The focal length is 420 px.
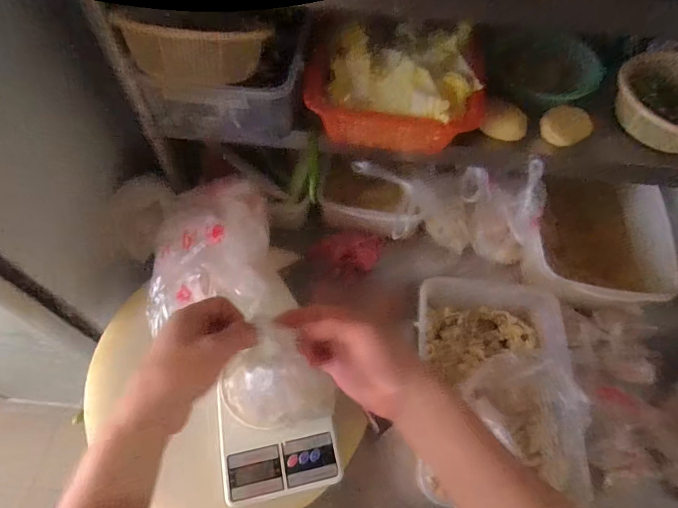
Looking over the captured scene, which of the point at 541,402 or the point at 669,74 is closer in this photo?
the point at 541,402

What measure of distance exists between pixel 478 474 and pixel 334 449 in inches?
10.52

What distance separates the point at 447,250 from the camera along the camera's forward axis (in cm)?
78.1

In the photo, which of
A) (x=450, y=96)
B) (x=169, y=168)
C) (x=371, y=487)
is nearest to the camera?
(x=450, y=96)

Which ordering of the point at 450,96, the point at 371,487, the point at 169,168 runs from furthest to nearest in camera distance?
the point at 169,168
the point at 371,487
the point at 450,96

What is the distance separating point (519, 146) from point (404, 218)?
0.690 feet

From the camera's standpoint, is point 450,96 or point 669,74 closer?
point 450,96

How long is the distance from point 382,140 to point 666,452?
608 millimetres

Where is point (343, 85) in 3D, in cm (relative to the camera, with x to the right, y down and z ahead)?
(0.5, -22.3, 55.0)

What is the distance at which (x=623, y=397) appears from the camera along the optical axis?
0.625m

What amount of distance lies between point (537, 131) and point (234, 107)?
435 millimetres

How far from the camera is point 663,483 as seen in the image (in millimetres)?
616

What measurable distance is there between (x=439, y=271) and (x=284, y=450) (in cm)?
41.4

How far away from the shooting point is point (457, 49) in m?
0.549

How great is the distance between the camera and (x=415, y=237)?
0.794 meters

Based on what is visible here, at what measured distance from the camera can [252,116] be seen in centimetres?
56.8

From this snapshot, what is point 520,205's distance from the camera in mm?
668

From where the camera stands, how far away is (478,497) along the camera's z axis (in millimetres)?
336

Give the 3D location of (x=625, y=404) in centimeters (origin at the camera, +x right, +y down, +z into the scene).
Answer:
(42.9, 22.5, 62.4)

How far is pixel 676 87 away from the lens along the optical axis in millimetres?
658

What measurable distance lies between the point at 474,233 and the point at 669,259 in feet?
1.043

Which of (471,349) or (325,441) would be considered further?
(471,349)

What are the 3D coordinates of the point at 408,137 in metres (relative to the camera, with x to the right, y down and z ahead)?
(0.093, -0.154, 0.552)
